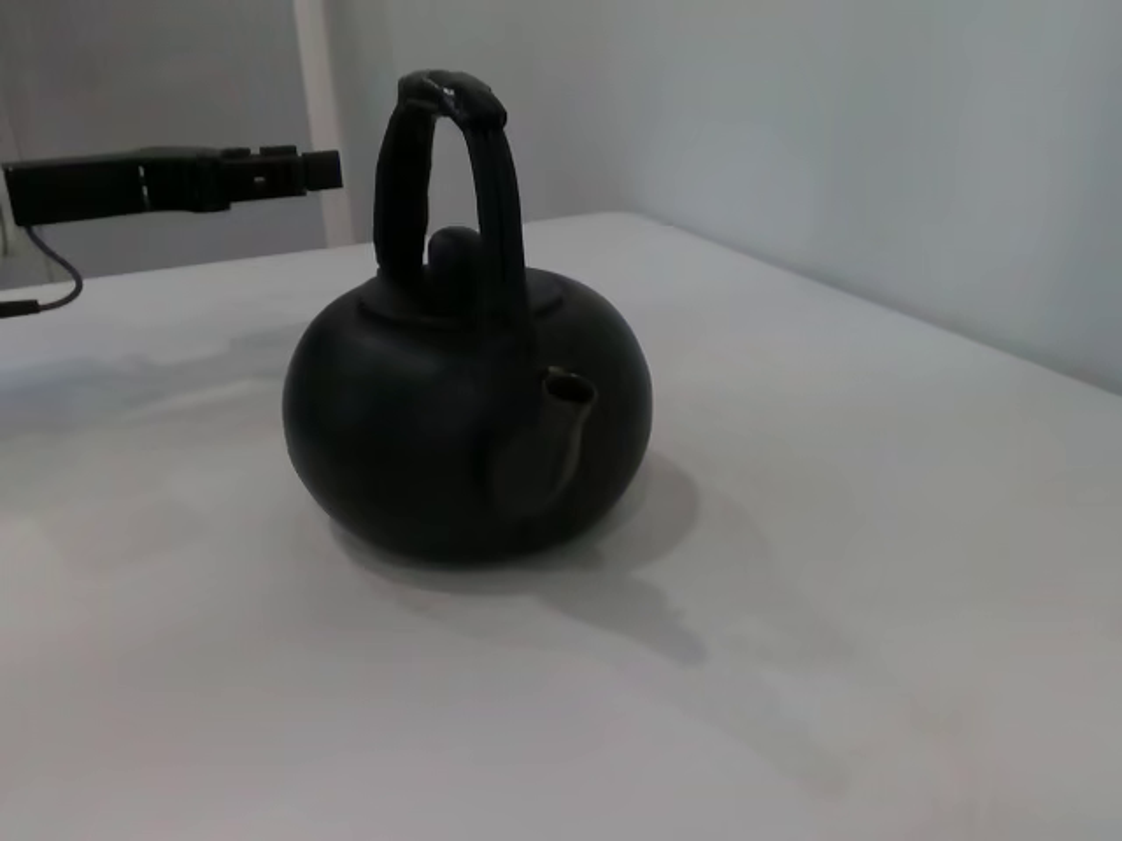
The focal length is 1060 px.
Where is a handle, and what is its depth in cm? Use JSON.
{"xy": [430, 95], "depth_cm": 36.0}
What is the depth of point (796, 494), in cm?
42.1
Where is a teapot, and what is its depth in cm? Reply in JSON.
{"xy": [468, 393], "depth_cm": 33.6}
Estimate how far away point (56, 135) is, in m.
1.334
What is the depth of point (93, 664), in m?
0.333
